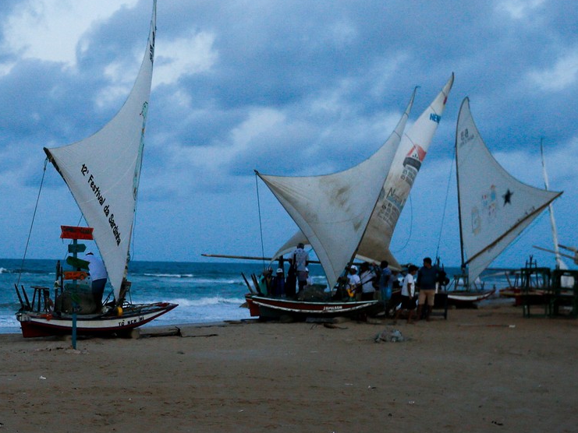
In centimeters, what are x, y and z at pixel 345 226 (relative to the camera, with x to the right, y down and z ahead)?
(148, 26, 1891)

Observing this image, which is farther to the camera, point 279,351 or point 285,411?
point 279,351

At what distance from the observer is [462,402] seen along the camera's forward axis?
797 cm

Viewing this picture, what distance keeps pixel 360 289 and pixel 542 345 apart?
22.2 feet

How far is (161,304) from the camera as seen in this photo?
1641 cm

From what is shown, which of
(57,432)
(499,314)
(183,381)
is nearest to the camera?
(57,432)

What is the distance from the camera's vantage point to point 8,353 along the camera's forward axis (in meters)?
12.0

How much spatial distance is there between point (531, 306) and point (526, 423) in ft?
64.4

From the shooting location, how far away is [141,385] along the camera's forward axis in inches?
338

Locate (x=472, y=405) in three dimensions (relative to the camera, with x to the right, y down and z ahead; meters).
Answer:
(2.00, 2.06, 7.80)

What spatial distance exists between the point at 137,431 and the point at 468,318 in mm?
14607

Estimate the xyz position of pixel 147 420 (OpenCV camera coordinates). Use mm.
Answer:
(-1330, 1922, 6855)

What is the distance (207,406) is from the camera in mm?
7493

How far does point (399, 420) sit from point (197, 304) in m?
30.2

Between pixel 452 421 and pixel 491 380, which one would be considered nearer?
pixel 452 421

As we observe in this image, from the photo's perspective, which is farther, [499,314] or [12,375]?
[499,314]

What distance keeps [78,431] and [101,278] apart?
8.71 metres

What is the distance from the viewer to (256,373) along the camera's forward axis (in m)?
9.63

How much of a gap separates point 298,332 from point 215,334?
5.82ft

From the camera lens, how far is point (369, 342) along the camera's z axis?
1345 centimetres

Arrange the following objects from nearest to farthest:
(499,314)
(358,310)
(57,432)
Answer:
(57,432), (358,310), (499,314)

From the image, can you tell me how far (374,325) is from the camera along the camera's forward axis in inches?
668

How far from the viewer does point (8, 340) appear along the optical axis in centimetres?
1501
